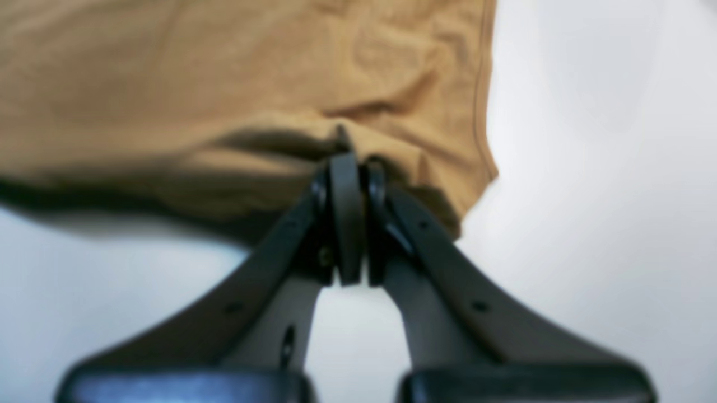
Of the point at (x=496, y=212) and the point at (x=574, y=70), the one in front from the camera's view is the point at (x=496, y=212).
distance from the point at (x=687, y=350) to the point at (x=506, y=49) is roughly 0.244 m
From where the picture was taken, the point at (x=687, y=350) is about 0.197 m away.
